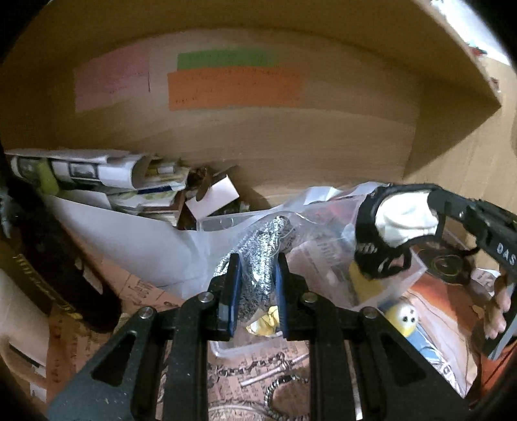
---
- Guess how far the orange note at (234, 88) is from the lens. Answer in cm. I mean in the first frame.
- Around 25.1 cm.
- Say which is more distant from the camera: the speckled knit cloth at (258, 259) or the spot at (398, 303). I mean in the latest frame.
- The spot at (398, 303).
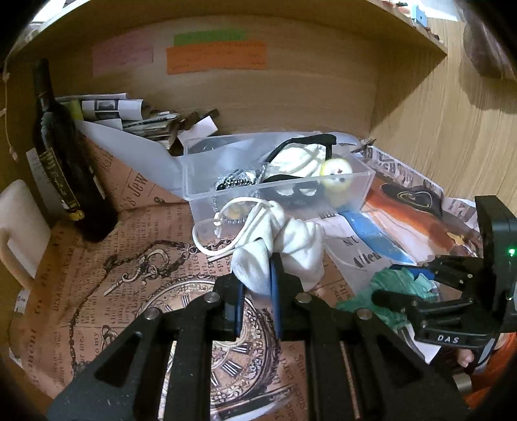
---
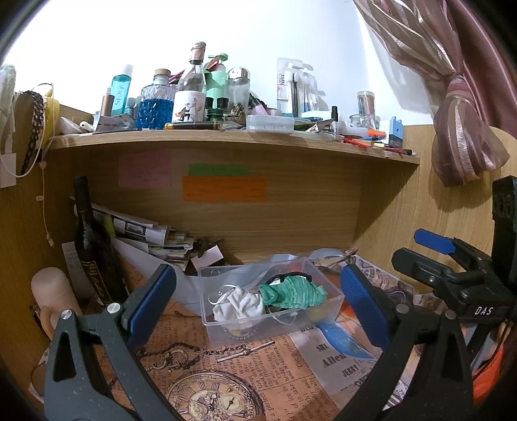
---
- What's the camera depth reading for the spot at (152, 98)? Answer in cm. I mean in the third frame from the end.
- Around 22.9 cm.
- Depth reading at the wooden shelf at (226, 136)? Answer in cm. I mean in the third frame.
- Around 24.6 cm.
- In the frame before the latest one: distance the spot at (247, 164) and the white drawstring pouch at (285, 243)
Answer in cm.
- Around 27.4 cm.
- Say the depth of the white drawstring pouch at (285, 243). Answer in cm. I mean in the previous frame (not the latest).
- Around 13.1 cm.
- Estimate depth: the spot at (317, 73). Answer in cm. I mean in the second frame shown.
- Around 36.3 cm.
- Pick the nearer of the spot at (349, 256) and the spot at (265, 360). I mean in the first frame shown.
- The spot at (265, 360).
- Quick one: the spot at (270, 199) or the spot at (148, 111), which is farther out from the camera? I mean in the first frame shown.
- The spot at (270, 199).
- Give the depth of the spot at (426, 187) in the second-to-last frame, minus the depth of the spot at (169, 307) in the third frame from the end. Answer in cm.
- 12.5 cm.
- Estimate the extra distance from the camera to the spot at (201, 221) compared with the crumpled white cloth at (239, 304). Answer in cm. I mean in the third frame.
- Around 20.2 cm.
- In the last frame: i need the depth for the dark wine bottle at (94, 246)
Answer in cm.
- Around 23.0 cm.
